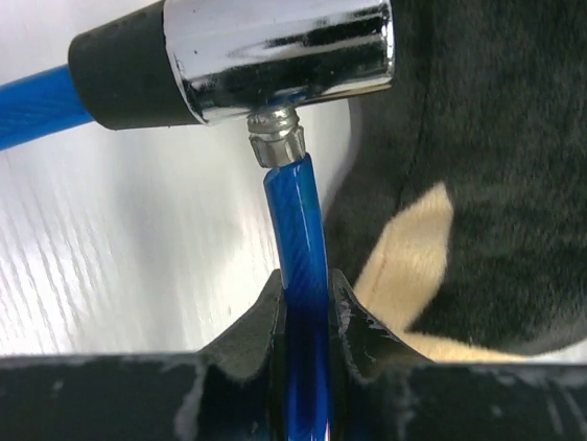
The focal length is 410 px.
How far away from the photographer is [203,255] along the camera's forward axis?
0.612 feet

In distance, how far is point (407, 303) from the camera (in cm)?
16.9

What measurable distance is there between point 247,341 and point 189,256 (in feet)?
0.353

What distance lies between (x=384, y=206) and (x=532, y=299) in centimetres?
6.8

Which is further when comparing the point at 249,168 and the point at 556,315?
the point at 249,168

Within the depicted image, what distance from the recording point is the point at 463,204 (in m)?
0.150

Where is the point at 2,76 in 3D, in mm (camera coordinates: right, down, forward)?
(-105, -52, 152)

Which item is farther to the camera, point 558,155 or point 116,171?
point 116,171

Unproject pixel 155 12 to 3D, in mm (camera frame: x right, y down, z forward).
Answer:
(-24, -36, 72)

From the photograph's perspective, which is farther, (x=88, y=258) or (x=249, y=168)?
(x=249, y=168)

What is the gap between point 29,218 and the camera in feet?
0.526

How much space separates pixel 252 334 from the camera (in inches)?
3.42

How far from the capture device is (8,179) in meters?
0.157

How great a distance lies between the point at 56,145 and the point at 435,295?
0.160 metres

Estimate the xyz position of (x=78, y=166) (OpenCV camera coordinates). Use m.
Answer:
(-0.084, -0.021, 0.165)

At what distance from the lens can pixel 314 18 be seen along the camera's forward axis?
68 mm

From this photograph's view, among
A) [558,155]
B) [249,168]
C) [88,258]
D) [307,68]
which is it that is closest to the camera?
[307,68]

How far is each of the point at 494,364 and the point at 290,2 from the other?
6.3 centimetres

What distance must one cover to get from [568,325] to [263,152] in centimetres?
13.1

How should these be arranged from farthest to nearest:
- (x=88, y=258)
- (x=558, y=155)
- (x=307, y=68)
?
1. (x=88, y=258)
2. (x=558, y=155)
3. (x=307, y=68)

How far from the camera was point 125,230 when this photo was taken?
0.569 feet

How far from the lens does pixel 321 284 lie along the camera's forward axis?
0.331ft

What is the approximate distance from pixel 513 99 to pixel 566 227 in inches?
1.79
